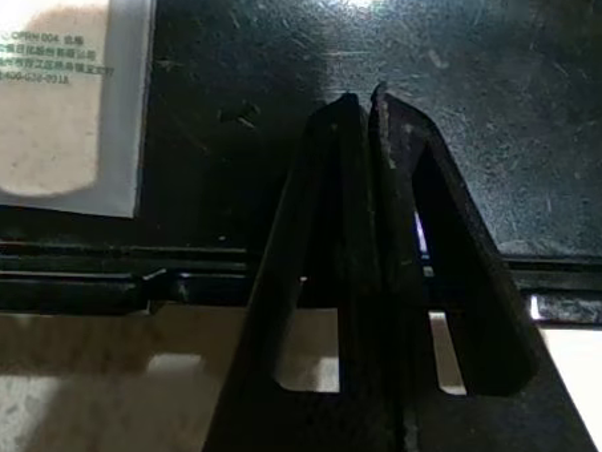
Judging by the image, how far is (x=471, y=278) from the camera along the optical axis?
0.325 ft

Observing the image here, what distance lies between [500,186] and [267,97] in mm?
41

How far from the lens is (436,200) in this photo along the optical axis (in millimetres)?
109

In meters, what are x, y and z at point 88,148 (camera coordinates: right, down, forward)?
(-0.034, -0.013, 0.136)

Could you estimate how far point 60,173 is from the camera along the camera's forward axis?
0.445 feet

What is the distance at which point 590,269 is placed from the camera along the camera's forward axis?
14.4 centimetres

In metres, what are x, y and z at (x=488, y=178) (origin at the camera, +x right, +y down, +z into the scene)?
(0.031, -0.008, 0.142)

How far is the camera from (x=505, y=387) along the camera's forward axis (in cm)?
8.9

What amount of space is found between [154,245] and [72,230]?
0.013m

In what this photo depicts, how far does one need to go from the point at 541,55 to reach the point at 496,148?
0.018m

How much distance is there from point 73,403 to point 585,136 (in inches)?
3.92

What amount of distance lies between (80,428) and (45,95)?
0.195 ft

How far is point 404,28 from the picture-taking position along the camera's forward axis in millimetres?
141

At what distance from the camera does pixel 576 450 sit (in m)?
0.077

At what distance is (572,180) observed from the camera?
0.471 feet

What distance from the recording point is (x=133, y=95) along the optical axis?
137 millimetres

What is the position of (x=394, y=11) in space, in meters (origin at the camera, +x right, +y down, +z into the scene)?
(0.015, -0.036, 0.141)
